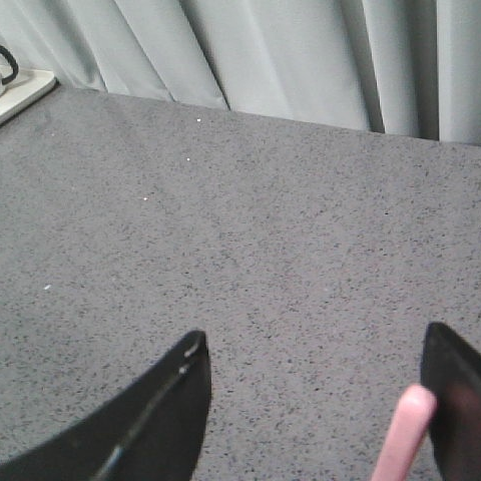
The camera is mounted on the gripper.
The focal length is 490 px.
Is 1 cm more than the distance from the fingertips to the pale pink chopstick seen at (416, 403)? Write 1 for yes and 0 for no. 0
